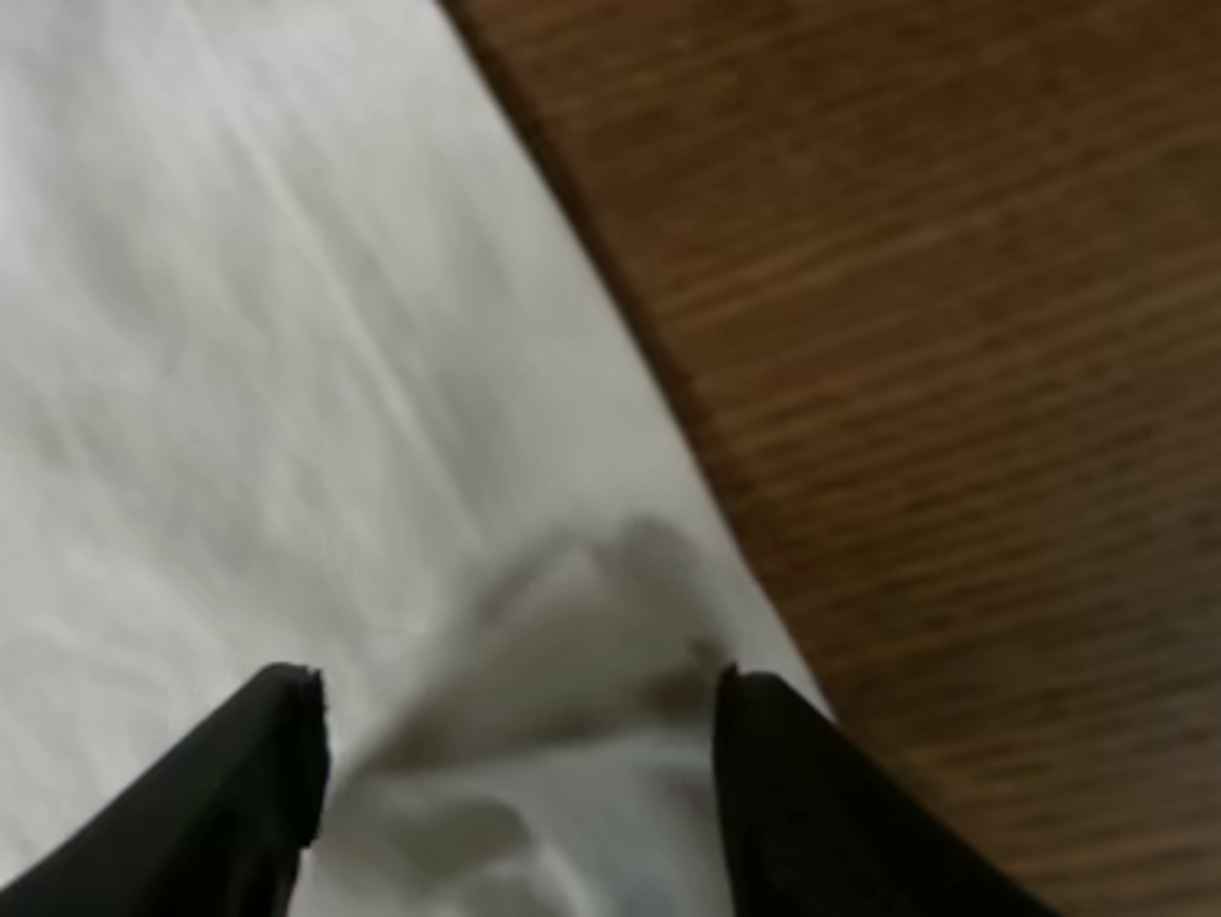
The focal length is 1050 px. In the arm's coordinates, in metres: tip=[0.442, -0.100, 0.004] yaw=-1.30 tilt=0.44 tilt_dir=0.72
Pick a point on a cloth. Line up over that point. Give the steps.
Cloth: pixel (72, 382)
Going straight down, the gripper lands at: (540, 674)
Gap right in the picture ~ -0.055 m
Gap up in the picture ~ 0.029 m
Picture right, in the arm's axes = (cos(yaw), sin(yaw)) = (cos(-1.30), sin(-1.30)) = (0.267, -0.964)
Picture up, in the arm's axes = (-sin(yaw), cos(yaw)) = (0.964, 0.267)
Move = gap right * picture right + gap up * picture up = -0.055 * (0.267, -0.964) + 0.029 * (0.964, 0.267) = (0.013, 0.061) m
New position = tip + move = (0.442, -0.100) + (0.013, 0.061) = (0.455, -0.039) m
Length of the move = sqrt(0.013**2 + 0.061**2) = 0.062 m
Lined up already (within 0.02 m)? 0.062 >= 0.02, so no
